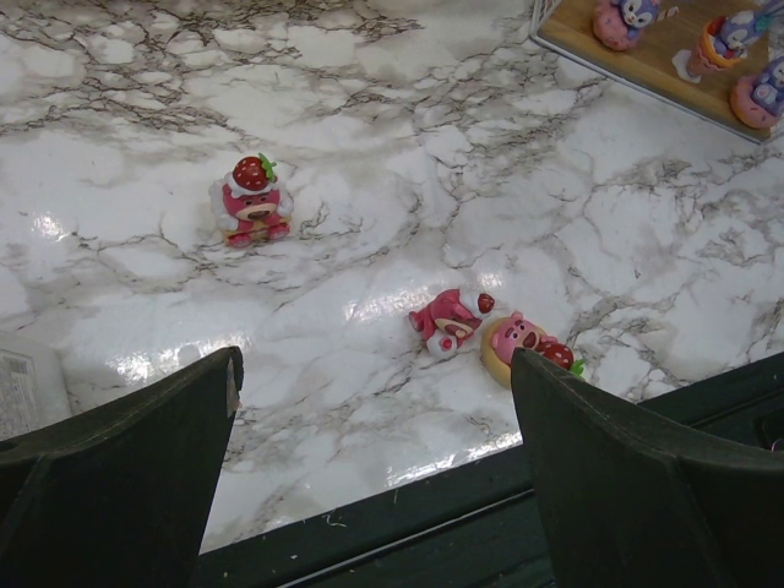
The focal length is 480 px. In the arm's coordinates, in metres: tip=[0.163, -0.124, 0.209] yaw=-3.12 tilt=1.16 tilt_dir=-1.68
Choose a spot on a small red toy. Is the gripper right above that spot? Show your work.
Small red toy: pixel (453, 317)
Spot straight below the gripper: (306, 400)
Gap right in the image: about 0.092 m
Gap up in the image: about 0.053 m
Image right, in the arm's axes = (cos(yaw), sin(yaw)) = (cos(-3.12), sin(-3.12)) = (-1.000, -0.022)
Image up, in the arm's axes = (-sin(yaw), cos(yaw)) = (0.022, -1.000)
Move = gap right * image right + gap up * image up = 0.092 * (-1.000, -0.022) + 0.053 * (0.022, -1.000) = (-0.091, -0.055) m
Target = tip + move = (0.163, -0.124) + (-0.091, -0.055) = (0.072, -0.179) m
Distance to move = sqrt((-0.091)^2 + (-0.055)^2) = 0.106 m
Lined up (within 0.02 m)? 0.106 >= 0.02, so no
